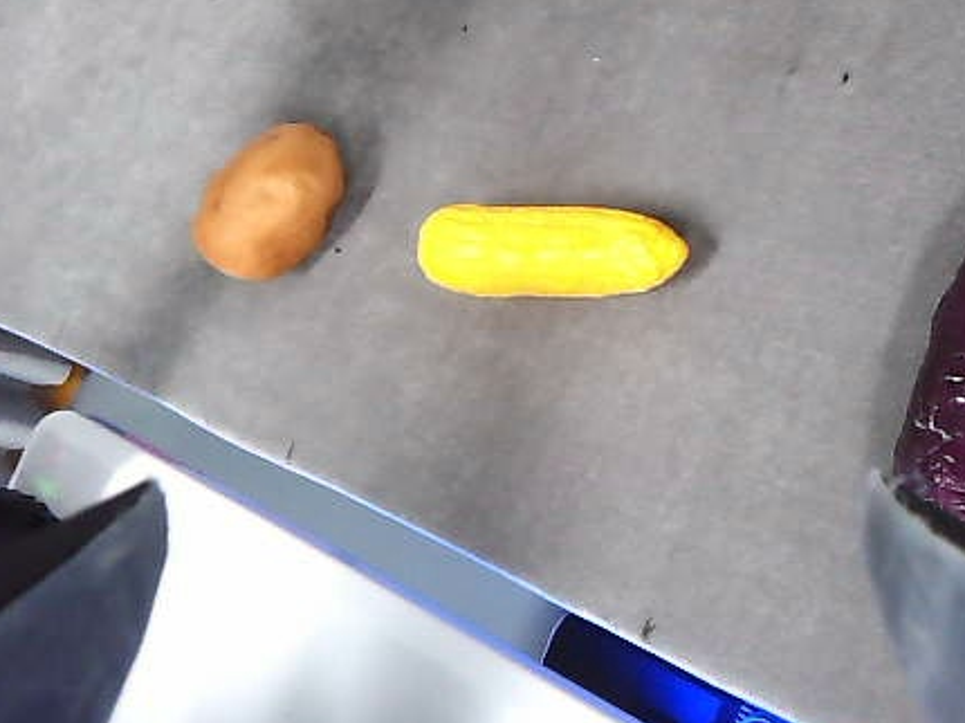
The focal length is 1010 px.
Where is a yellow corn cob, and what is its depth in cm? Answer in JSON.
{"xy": [479, 250], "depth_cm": 46.2}
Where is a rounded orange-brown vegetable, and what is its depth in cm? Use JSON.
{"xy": [270, 200], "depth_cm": 52.6}
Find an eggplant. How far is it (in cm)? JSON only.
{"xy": [957, 447], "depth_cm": 34.2}
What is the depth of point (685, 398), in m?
0.439
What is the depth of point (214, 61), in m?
0.657
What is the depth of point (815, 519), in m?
0.400
